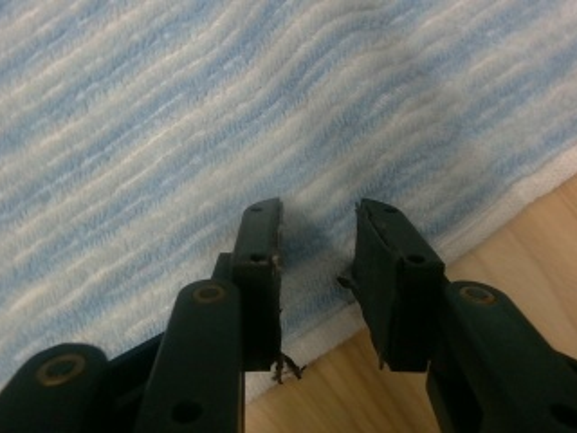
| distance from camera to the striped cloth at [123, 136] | 12.1cm |
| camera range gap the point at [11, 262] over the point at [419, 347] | 4.3cm |
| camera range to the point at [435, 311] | 7.3cm |
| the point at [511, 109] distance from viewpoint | 11.8cm |
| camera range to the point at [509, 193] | 11.6cm |
